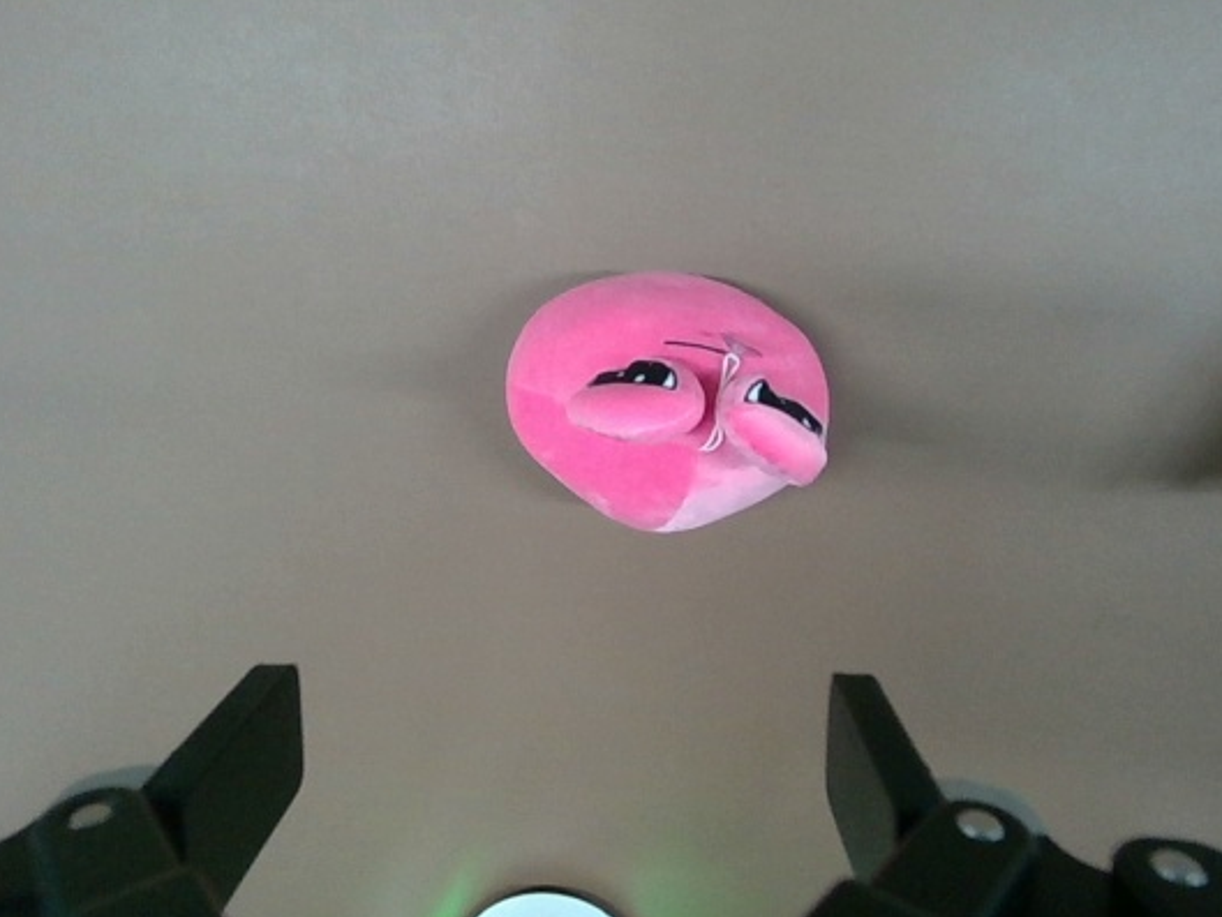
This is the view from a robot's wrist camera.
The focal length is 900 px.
**Question:** width of the pink toy located at x=668, y=393?
**Answer:** Approximately 181 millimeters.

**Question:** Depth reading at the pink toy located at x=668, y=393?
**Answer:** Approximately 404 millimeters.

